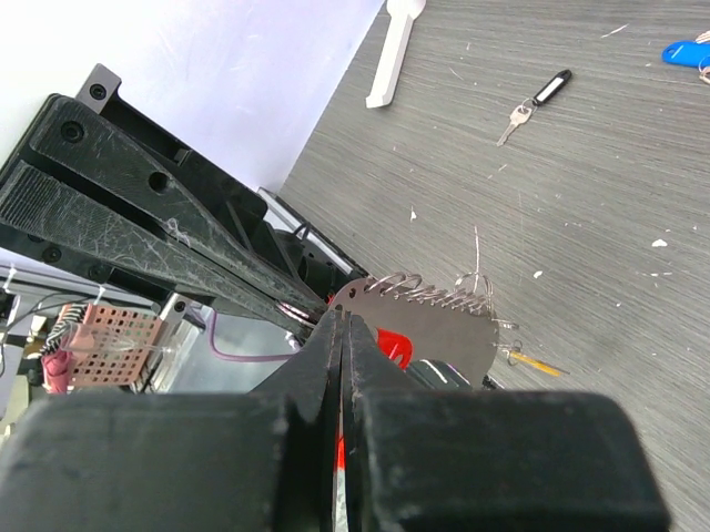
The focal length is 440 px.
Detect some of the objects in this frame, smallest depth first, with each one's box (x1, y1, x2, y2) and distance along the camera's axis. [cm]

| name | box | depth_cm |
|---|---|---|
| black key tag | [531, 70, 572, 106] | 47.2 |
| silver key | [497, 104, 532, 147] | 50.3 |
| white plastic spoon | [366, 0, 426, 109] | 66.7 |

